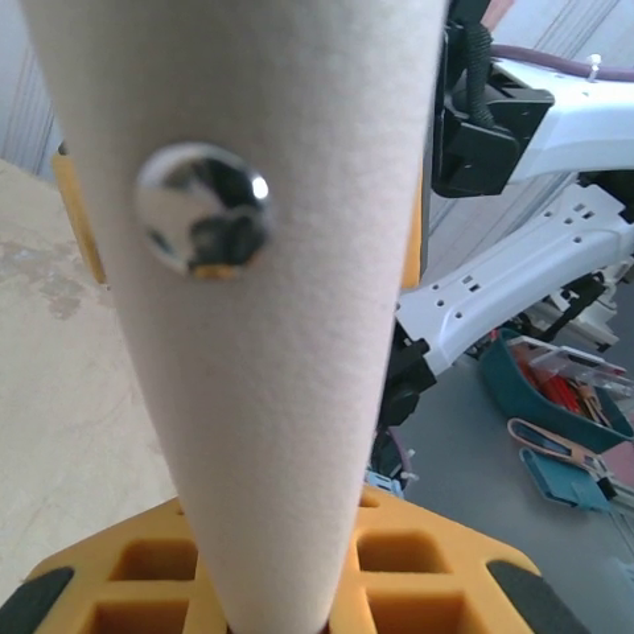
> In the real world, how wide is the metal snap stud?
0.4 inches.
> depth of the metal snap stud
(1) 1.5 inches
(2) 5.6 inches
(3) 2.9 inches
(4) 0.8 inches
1
